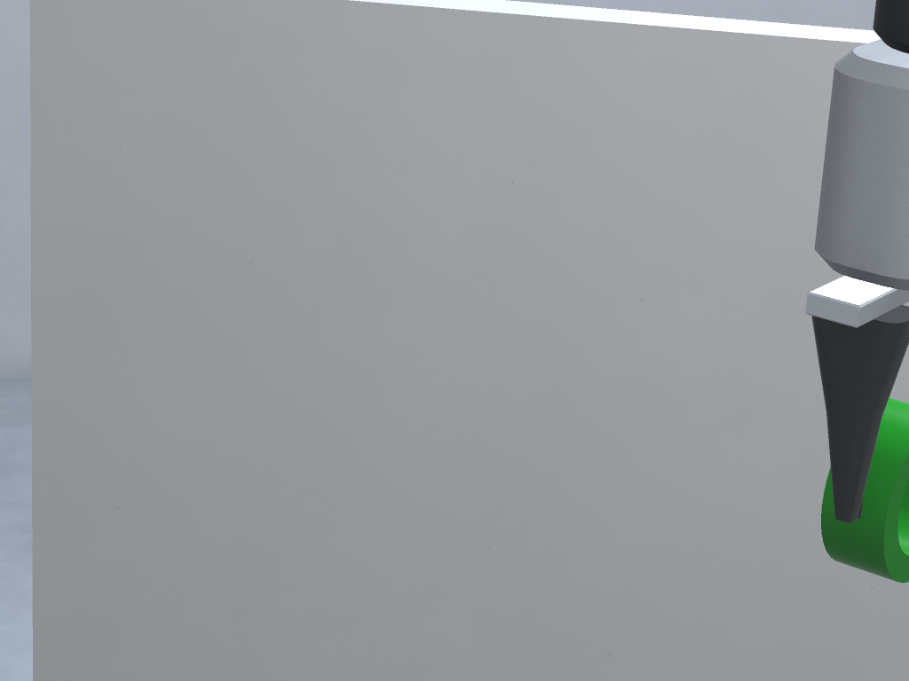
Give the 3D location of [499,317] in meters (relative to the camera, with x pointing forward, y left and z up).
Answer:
(0.810, -0.015, 0.008)

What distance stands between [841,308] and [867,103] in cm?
5.1

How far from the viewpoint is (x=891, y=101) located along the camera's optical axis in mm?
593

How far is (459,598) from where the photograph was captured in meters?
0.847

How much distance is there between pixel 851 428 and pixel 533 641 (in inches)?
9.91

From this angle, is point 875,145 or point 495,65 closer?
point 875,145

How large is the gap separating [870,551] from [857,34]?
203mm

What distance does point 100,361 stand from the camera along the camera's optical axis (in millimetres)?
835

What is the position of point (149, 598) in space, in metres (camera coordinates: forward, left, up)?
(0.863, 0.109, -0.092)

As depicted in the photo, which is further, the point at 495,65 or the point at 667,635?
the point at 667,635

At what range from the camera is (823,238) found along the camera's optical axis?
0.618 m

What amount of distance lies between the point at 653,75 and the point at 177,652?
27.3 cm

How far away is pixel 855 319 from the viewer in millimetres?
599

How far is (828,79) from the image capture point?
0.769 m

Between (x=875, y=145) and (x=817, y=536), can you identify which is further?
(x=817, y=536)

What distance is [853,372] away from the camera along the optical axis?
2.021 ft

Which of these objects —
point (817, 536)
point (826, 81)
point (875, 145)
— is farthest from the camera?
point (817, 536)

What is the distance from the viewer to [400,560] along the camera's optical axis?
845 millimetres

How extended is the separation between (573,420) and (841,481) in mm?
197

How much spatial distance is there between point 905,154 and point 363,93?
0.243 meters

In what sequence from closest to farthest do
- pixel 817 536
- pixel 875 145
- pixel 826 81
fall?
pixel 875 145 → pixel 826 81 → pixel 817 536

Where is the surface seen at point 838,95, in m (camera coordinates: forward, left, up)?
(0.605, -0.096, 0.061)

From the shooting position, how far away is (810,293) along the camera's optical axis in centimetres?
60.5
